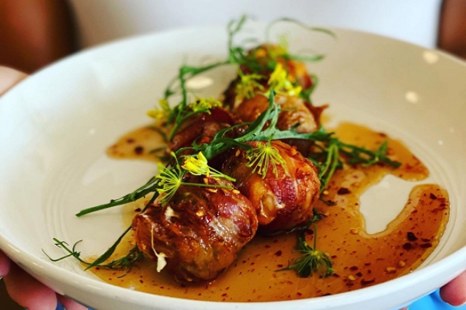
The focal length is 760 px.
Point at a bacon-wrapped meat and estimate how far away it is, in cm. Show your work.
Position in the image: (196, 229)
Edges: (137, 244), (254, 213)
Apparent size = √((254 - 137)² + (244 - 213)²) = 121 px
Real size ≈ 4.8 cm
Depth = focal length · real size / apparent size = 760 · 4.8 / 121 = 30.1 cm
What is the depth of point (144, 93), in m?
0.472
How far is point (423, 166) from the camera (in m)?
0.388
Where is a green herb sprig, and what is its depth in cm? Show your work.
Position in the image: (310, 259)
Edges: (297, 235), (322, 277)
Apparent size = √((322 - 297)² + (277 - 235)²) = 49 px
Real size ≈ 2.0 cm
Depth = focal length · real size / apparent size = 760 · 2.0 / 49 = 31.0 cm
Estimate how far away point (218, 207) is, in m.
0.303
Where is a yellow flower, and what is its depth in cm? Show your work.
Position in the image: (283, 82)
Edges: (272, 72), (295, 95)
Apparent size = √((295 - 272)² + (95 - 72)²) = 33 px
Real size ≈ 1.8 cm
Depth = focal length · real size / apparent size = 760 · 1.8 / 33 = 41.5 cm
